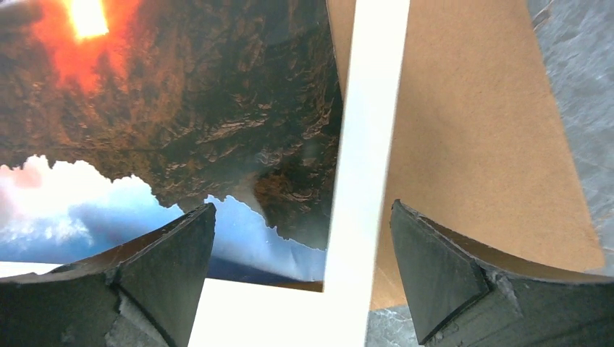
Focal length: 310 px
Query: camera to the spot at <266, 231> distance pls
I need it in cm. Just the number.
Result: 18.0
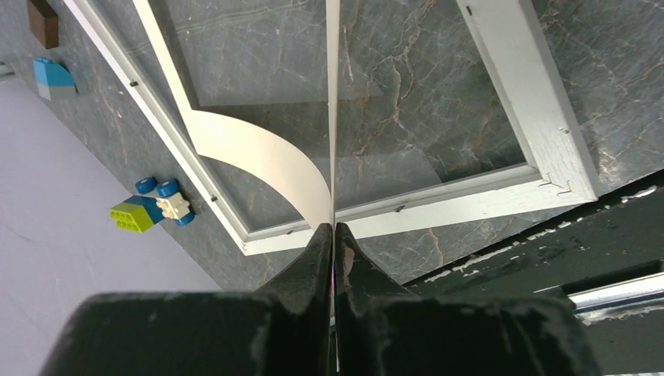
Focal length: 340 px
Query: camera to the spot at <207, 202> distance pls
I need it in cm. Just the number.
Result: 37.7
